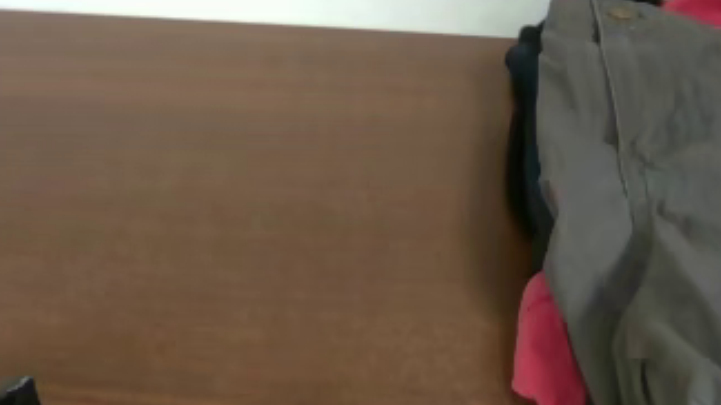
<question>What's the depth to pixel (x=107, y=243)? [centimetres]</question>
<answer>38.3 cm.</answer>
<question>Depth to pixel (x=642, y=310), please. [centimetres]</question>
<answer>26.7 cm.</answer>
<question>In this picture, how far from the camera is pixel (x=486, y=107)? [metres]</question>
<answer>0.515 m.</answer>
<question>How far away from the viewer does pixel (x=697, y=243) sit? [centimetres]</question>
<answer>28.7 cm.</answer>
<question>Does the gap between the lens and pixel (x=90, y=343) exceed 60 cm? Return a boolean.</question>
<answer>False</answer>
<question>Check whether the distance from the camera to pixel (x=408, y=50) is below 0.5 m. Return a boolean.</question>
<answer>False</answer>
